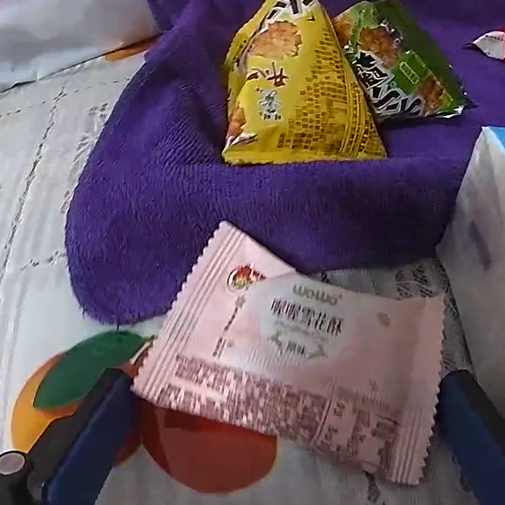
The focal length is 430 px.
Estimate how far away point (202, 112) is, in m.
0.150
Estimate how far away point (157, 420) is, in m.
0.112
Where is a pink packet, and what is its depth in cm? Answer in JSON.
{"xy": [257, 346], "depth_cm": 11.2}
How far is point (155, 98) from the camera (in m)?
0.141
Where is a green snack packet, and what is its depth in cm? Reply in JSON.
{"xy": [404, 75], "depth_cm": 15.2}
